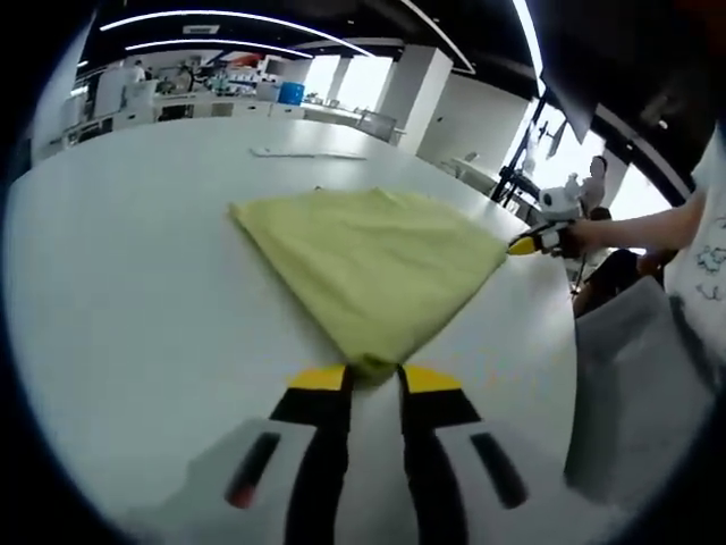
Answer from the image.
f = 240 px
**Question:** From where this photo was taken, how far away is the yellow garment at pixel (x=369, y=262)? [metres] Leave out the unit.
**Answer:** 0.216

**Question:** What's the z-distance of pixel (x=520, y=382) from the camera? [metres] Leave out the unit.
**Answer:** 0.158

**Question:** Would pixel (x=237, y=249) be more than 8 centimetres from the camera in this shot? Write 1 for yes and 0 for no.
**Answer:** 1

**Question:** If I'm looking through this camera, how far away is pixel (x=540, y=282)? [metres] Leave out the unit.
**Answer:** 0.346

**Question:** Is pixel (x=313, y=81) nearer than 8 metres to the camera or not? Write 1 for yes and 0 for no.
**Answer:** 1

